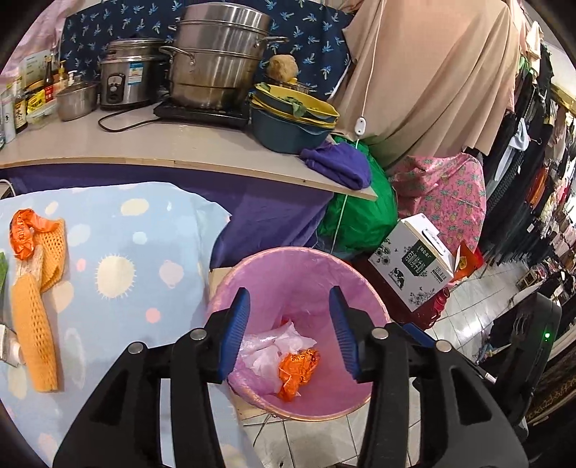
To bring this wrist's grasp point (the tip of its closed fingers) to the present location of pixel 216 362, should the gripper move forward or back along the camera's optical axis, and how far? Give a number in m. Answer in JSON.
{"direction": "back", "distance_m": 0.066}

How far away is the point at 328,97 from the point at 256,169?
21.84 inches

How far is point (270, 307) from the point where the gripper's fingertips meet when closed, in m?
0.259

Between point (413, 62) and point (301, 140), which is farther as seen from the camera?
point (413, 62)

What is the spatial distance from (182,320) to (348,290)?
0.838 feet

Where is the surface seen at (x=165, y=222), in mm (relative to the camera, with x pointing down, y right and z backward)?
(-17, -194, -311)

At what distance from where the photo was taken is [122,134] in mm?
398

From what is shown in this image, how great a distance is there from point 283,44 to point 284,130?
565mm

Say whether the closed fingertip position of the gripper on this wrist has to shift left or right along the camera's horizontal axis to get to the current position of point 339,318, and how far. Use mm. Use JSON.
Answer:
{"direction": "right", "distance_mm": 24}

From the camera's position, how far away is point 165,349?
0.069 metres

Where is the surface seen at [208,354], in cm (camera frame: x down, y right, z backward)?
(4.4, -2.9, -6.8)

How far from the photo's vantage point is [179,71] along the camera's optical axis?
413mm

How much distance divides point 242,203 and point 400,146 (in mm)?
798

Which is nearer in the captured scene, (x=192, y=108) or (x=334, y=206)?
(x=192, y=108)

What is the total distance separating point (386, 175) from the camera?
964mm

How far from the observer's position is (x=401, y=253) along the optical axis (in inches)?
27.19

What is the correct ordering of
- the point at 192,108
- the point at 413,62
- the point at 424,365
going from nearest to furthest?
the point at 424,365
the point at 192,108
the point at 413,62

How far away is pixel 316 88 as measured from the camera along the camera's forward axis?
28.37 inches

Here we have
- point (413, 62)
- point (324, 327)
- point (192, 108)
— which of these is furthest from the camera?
point (413, 62)

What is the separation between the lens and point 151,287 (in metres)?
0.235

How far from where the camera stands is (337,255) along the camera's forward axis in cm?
82.0

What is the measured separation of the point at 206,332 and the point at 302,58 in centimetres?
94.1

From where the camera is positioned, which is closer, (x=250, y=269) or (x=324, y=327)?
(x=250, y=269)

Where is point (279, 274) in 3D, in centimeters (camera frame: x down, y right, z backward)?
(6.3, -1.4, -34.2)

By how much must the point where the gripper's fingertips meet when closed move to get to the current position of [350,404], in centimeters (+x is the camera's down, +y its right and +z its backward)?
(16.3, 7.2, -6.2)

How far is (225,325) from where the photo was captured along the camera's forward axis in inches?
3.28

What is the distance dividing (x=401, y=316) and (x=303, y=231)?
0.484 m
